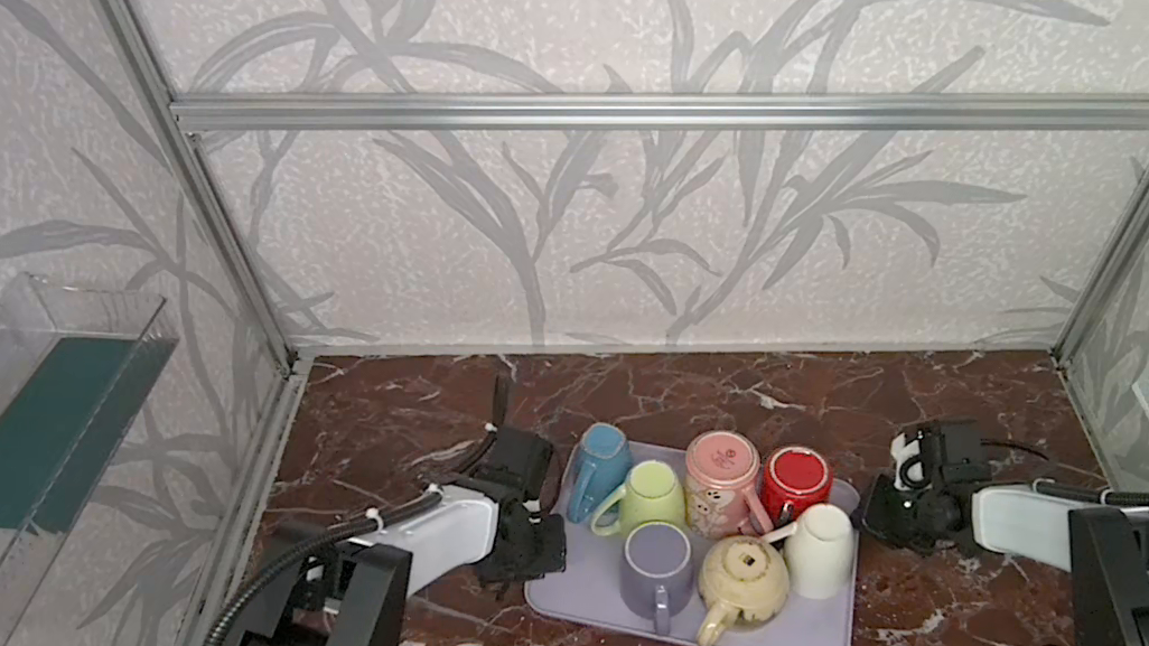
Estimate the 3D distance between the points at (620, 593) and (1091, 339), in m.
0.811
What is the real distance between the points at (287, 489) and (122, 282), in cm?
31.7
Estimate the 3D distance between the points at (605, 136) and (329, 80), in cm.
32.5
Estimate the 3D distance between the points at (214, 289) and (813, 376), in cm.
84.3
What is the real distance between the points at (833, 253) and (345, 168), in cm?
66.1
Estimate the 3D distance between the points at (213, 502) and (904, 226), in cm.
100.2
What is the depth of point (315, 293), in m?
1.198
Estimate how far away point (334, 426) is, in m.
1.157
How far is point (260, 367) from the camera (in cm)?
123.5
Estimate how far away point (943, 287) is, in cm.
121.0
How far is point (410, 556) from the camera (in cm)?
54.4
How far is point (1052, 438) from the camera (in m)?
1.147
